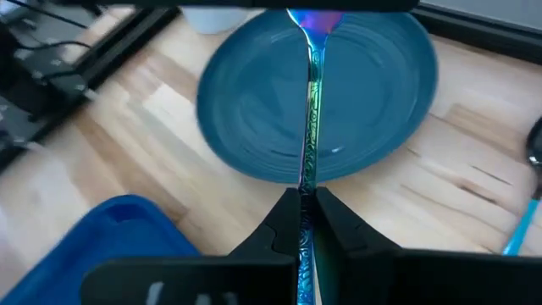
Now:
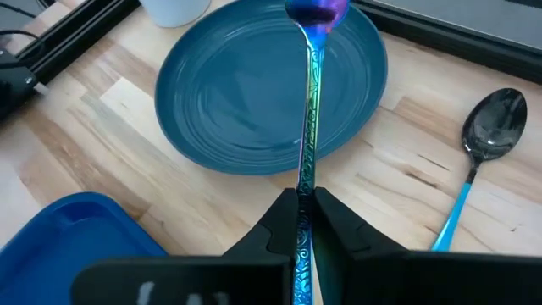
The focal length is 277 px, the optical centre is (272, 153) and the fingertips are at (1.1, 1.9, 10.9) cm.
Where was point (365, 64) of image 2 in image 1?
[413, 70]
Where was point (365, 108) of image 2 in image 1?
[413, 117]
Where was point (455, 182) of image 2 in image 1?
[518, 198]
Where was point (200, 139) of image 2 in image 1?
[238, 145]
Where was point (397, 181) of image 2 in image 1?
[449, 195]
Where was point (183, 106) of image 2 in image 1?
[222, 111]
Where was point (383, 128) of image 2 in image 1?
[431, 136]
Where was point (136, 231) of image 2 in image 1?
[174, 234]
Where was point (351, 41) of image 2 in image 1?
[398, 46]
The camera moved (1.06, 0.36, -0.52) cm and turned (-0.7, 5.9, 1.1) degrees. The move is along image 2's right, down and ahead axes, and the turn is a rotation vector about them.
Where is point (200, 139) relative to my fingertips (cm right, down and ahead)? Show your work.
In image 1: (238, 145)
Lens distortion: small
Corrected for the turn = (238, 145) rotated by (0.7, -5.9, -1.1) degrees = (208, 142)
Parallax in x = 208 - 200 = 8 px, too small to triangulate
Estimated depth ≈ 29.7 cm
Right of the camera = (x - centre x) × depth / focal length = (200 - 272) × 29.7 / 277 = -7.7 cm
Down from the camera = (y - centre y) × depth / focal length = (139 - 153) × 29.7 / 277 = -1.5 cm
From the fingertips = (right, down, depth) - fingertips = (-7.7, -1.5, 29.7) - (1.1, 1.9, 10.9) = (-8.8, -3.4, 18.8) cm
Would closing now pinch that exact spot? no
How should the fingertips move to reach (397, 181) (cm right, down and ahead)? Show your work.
In image 1: (449, 195)
Lens distortion: small
Corrected for the turn = (449, 195) rotated by (0.7, -5.9, -1.1) degrees = (412, 186)
Parallax in x = 412 - 397 = 15 px
Pixels from centre = 412 - 272 = 140 px
Depth = (focal length × move right - pixels from centre × move ahead) / parallax = (277 × 1.06 - 140 × (-0.52)) / 15 = (293.62 - (-72.8)) / 15 = 366.42 / 15 = 24.4 cm
Right of the camera = (x - centre x) × depth / focal length = (397 - 272) × 24.4 / 277 = 11.0 cm
Down from the camera = (y - centre y) × depth / focal length = (181 - 153) × 24.4 / 277 = 2.5 cm
From the fingertips = (right, down, depth) - fingertips = (11.0, 2.5, 24.4) - (1.1, 1.9, 10.9) = (9.9, 0.6, 13.5) cm
Would closing now pinch that exact spot? no
